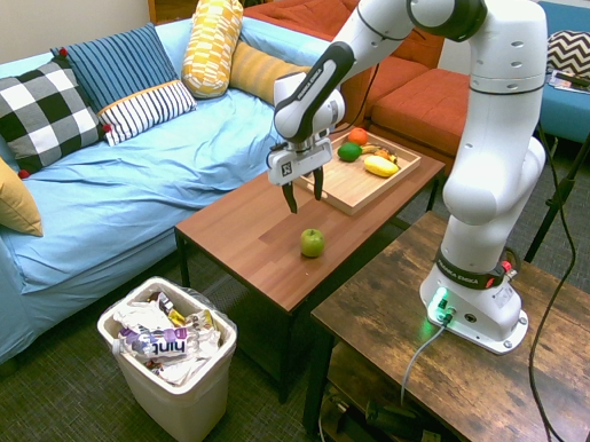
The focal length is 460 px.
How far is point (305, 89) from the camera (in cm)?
92.2
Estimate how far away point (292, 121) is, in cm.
96.2
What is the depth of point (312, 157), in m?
1.173
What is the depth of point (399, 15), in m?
0.792
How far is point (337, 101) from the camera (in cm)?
102.7
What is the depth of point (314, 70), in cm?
89.7
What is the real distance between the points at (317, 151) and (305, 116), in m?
0.255
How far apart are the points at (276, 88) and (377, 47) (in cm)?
30.0
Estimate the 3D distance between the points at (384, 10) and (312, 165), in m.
0.473
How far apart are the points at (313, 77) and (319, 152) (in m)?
0.317
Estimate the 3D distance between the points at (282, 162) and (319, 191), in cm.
17.1
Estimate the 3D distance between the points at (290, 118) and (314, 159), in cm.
24.3
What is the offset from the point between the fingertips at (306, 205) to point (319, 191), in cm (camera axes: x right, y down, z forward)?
3.4, -3.7, 0.4
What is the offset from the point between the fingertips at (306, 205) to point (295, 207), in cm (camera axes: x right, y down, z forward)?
-3.3, 0.3, -4.1
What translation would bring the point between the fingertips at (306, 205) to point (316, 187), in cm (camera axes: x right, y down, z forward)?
2.8, -4.9, 0.5
